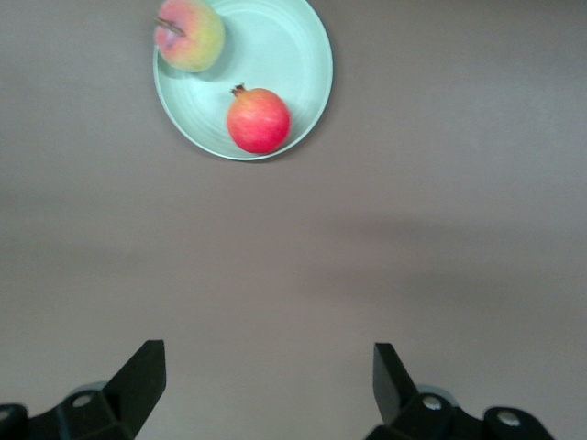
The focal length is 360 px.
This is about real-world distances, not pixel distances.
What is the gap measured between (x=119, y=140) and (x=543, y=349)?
28.44 inches

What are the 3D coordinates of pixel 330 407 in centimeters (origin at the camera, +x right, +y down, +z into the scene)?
(5.8, 31.1, 59.0)

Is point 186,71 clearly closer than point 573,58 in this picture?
Yes

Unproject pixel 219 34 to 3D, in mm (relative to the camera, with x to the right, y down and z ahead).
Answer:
(-91, -224, 422)

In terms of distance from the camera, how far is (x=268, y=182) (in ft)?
1.667

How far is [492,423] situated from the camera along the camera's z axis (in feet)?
0.312

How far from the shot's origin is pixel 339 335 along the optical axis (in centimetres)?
56.0

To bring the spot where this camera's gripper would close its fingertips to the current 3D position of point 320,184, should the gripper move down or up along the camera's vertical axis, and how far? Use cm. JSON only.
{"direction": "up", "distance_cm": 11.2}

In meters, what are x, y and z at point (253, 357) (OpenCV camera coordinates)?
(-0.068, 0.220, 0.570)

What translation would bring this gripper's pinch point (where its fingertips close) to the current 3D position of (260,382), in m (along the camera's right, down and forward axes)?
(-0.048, 0.205, 0.416)

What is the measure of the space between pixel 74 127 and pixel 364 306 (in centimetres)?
49.5

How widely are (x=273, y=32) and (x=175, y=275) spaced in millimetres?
372

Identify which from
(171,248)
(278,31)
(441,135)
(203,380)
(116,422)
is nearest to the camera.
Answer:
(116,422)

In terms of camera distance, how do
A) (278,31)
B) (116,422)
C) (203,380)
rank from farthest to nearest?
(203,380) → (278,31) → (116,422)

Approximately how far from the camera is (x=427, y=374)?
57.3cm

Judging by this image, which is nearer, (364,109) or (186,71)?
(186,71)

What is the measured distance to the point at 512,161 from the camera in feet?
1.642

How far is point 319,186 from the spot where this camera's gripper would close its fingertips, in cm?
36.5

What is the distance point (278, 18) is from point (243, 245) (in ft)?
1.024

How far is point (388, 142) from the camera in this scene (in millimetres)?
495

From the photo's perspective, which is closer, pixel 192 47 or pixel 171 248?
pixel 192 47

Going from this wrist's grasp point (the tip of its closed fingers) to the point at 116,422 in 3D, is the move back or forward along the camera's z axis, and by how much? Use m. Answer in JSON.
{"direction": "back", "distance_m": 0.064}

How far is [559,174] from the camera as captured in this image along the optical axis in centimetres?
50.4

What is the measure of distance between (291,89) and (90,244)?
14.66 inches

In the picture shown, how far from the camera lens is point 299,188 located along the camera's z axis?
0.510 meters

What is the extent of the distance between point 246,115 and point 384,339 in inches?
15.66

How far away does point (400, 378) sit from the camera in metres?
0.118
